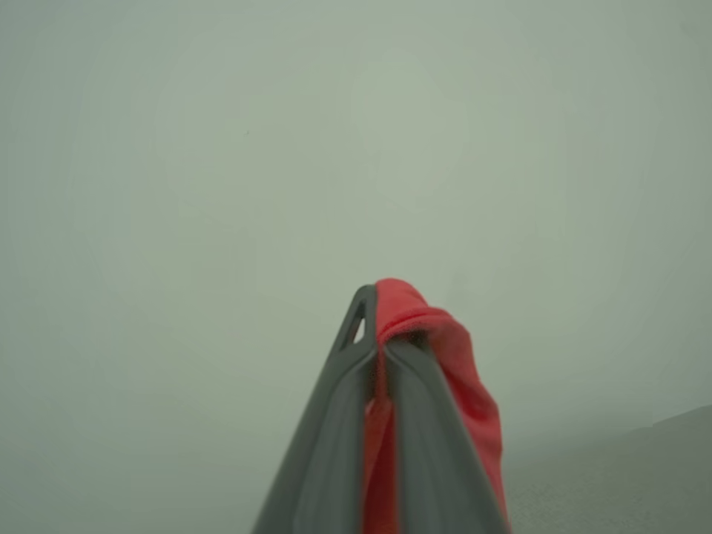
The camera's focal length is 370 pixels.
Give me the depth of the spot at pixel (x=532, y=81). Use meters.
Looking through the camera, the spot at pixel (x=532, y=81) is about 0.585 meters away.
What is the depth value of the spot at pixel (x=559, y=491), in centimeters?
The distance from the camera to the spot at pixel (x=559, y=491) is 42.0 centimeters.
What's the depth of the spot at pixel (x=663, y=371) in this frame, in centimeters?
The estimated depth of the spot at pixel (x=663, y=371) from the camera is 75.9 centimeters.
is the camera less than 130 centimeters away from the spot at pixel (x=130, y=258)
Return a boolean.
true
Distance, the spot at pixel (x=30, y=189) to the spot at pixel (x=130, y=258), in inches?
A string stretched from the spot at pixel (x=30, y=189) to the spot at pixel (x=130, y=258) would measure 6.0 inches.
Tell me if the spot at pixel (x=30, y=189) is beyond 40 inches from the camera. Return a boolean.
false
